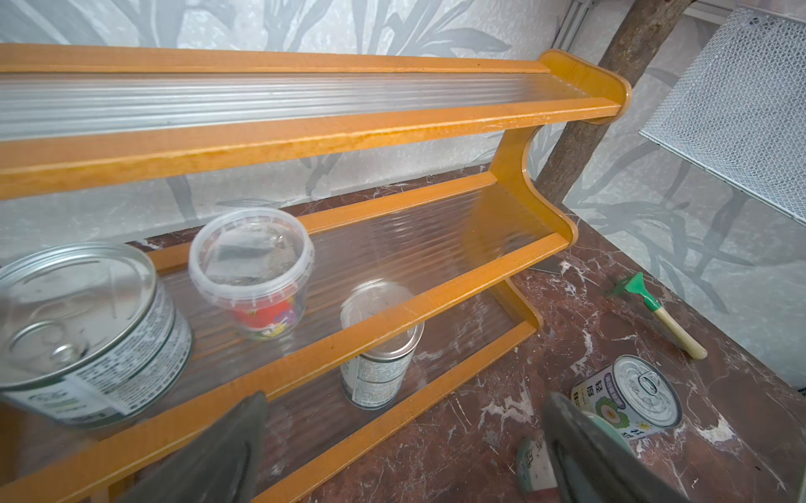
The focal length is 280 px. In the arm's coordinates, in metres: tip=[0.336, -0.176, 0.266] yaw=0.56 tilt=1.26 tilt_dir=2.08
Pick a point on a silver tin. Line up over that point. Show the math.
Silver tin: pixel (87, 331)
Spot straight below the gripper: below the image
Error right in the image ≈ -0.142 m
Error up in the image ≈ 0.036 m
Image right, in the arm's axes = (cos(yaw), sin(yaw)) = (cos(0.56), sin(0.56)) = (0.847, 0.531)
Image up, in the arm's axes = (-sin(yaw), cos(yaw)) = (-0.531, 0.847)
Move = error right × image right + error up × image up = -0.142 × (0.847, 0.531) + 0.036 × (-0.531, 0.847) = (-0.139, -0.045) m
New position = tip + move = (0.336, -0.176) + (-0.139, -0.045) = (0.197, -0.221) m
Distance to move = √((-0.139)² + (-0.045)²) = 0.146 m
Already lined up (within 0.02 m)? 0.146 ≥ 0.02, so no
